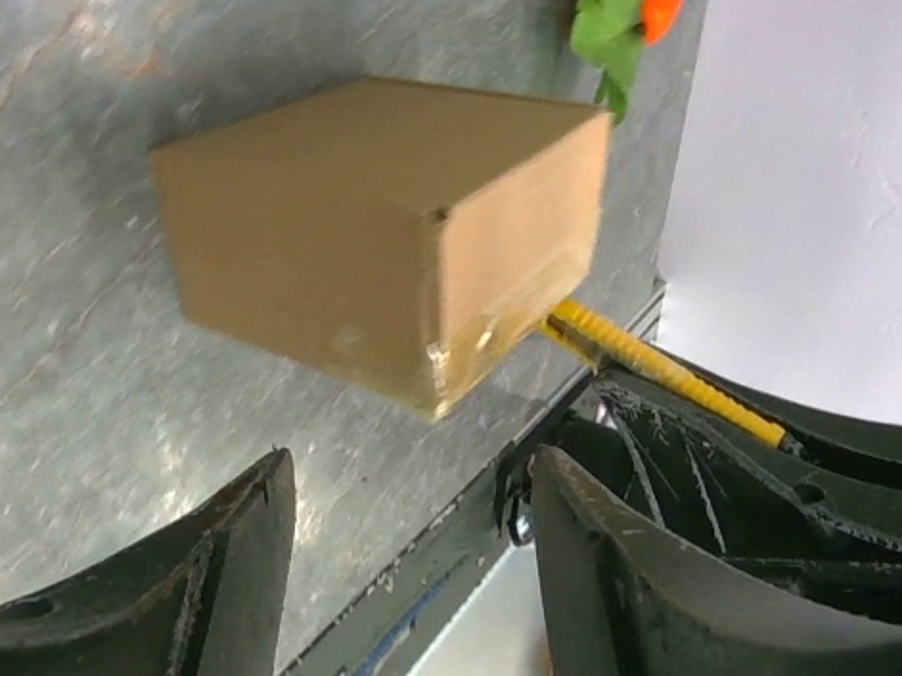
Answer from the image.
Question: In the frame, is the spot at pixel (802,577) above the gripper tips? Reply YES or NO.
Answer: NO

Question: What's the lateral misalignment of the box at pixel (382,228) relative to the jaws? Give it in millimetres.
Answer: left 7 millimeters

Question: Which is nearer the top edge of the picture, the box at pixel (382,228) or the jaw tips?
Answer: the box at pixel (382,228)

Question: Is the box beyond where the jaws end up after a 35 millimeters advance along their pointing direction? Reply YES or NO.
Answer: YES

